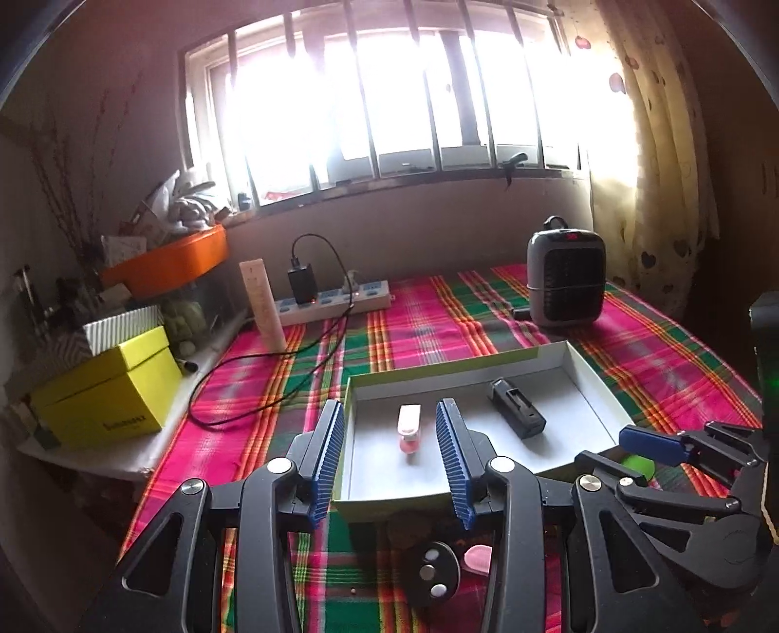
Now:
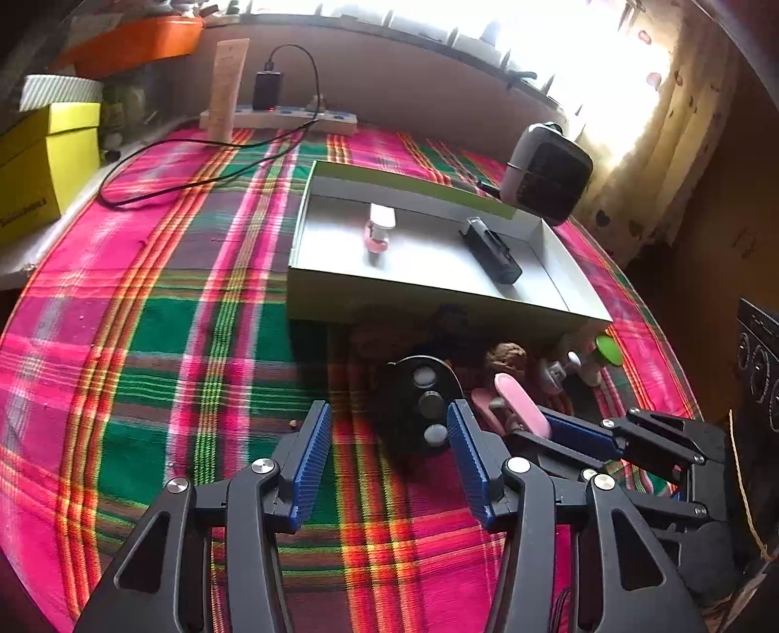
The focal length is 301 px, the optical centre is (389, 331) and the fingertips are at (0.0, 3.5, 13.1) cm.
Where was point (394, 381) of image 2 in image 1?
[413, 563]
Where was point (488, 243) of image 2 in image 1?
[510, 405]
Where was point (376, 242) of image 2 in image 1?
[409, 444]
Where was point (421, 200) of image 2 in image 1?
[449, 378]
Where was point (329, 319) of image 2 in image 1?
[374, 520]
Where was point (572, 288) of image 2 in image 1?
[603, 405]
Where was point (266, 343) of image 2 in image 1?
[334, 540]
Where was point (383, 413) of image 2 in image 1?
[408, 580]
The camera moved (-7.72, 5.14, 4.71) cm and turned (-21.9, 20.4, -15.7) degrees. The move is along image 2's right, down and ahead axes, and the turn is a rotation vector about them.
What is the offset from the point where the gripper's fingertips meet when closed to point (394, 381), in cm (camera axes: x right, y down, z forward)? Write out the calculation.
In image 1: (413, 563)
Lens distortion: large, but it mostly cancels out here
With the camera's turn undone = (413, 563) rotated by (21.9, -20.4, 15.7) degrees = (267, 409)
Disparity in x = 267 - 394 = -127 px
Pixels from centre = 267 - 389 = -122 px
Depth = (focal length * move right - pixels from centre * move ahead) / disparity = (301 * (-7.72) - (-122) * 4.71) / (-127) = (-2323.72 - (-574.62)) / (-127) = -1749.1 / (-127) = 13.8 cm
Right of the camera = (x - centre x) * depth / focal length = (394 - 389) * 13.8 / 301 = 0.2 cm
Down from the camera = (y - centre y) * depth / focal length = (381 - 331) * 13.8 / 301 = 2.3 cm
Offset = (right, down, depth) - fingertips = (0.2, 2.3, 13.8) - (0.0, 3.5, 13.1) = (0.2, -1.2, 0.7) cm
Is that point where the fingertips would close? maybe
